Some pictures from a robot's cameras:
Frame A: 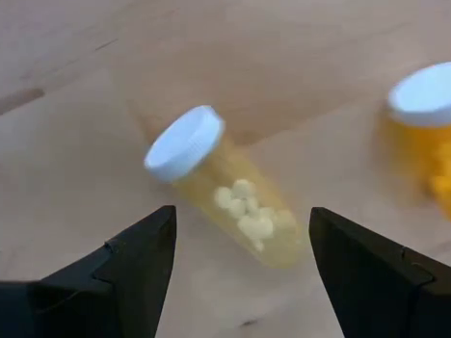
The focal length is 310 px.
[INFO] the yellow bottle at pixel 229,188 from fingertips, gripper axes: 0.7 cm to the left; 0.7 cm up; 1.3 cm forward
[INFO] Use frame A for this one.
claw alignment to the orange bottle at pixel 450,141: 7.4 cm to the right; 2.6 cm up
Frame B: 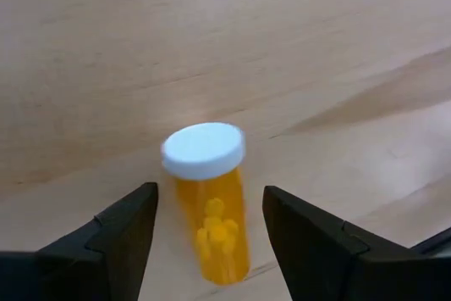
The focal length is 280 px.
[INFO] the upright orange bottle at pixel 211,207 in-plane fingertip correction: 0.1 cm to the left; 0.2 cm down
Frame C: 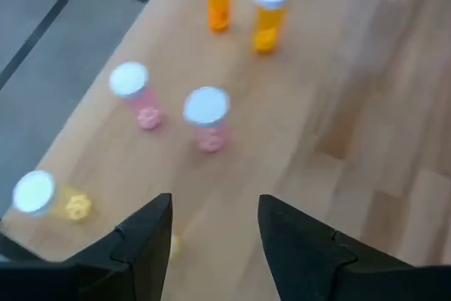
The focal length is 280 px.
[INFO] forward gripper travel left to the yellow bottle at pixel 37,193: 5.6 cm
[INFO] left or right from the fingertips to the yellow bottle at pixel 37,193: left
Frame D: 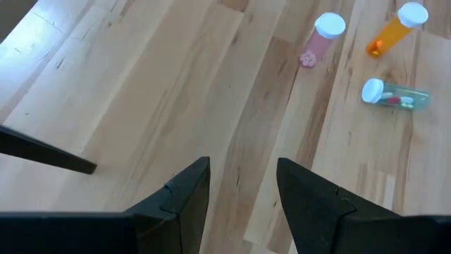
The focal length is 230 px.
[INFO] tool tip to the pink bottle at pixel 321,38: 17.7 cm
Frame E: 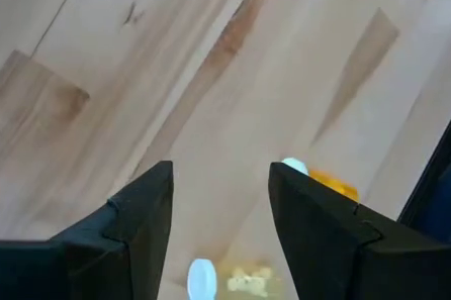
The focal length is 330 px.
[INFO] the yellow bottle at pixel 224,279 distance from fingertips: 15.2 cm
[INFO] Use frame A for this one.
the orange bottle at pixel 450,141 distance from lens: 11.3 cm
